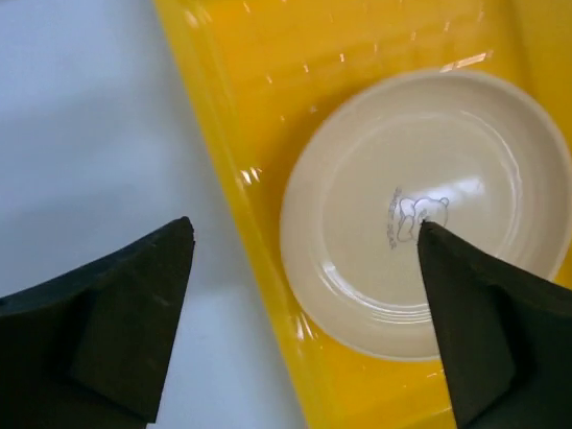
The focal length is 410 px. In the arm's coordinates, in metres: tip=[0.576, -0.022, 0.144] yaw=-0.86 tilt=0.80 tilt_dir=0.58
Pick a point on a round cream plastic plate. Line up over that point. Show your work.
Round cream plastic plate: at (455, 149)
Going straight down, the gripper lands at: (293, 195)
Offset right in the image ≈ 0.109 m
Offset up in the image ≈ 0.027 m
Image right, in the arm's axes = (cos(yaw), sin(yaw)) = (cos(-0.86), sin(-0.86)) = (0.652, -0.758)
Image up, in the arm's axes = (-sin(yaw), cos(yaw)) = (0.758, 0.652)
Move = offset right × image right + offset up × image up = 0.109 × (0.652, -0.758) + 0.027 × (0.758, 0.652) = (0.092, -0.065) m
Target = tip + move = (0.576, -0.022) + (0.092, -0.065) = (0.668, -0.087) m
Length of the move = √(0.092² + (-0.065)²) = 0.113 m
Lined up before the move (within 0.02 m)? 0.113 ≥ 0.02, so no
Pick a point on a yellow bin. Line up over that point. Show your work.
Yellow bin: at (284, 21)
Going straight down, the gripper lands at: (293, 195)
Offset right in the image ≈ -0.003 m
Offset up in the image ≈ 0.111 m
Image right, in the arm's axes = (cos(yaw), sin(yaw)) = (cos(-0.86), sin(-0.86)) = (0.652, -0.758)
Image up, in the arm's axes = (-sin(yaw), cos(yaw)) = (0.758, 0.652)
Move = offset right × image right + offset up × image up = -0.003 × (0.652, -0.758) + 0.111 × (0.758, 0.652) = (0.082, 0.075) m
Target = tip + move = (0.576, -0.022) + (0.082, 0.075) = (0.658, 0.053) m
Length of the move = √(0.082² + 0.075²) = 0.111 m
Lined up before the move (within 0.02 m)? 0.111 ≥ 0.02, so no
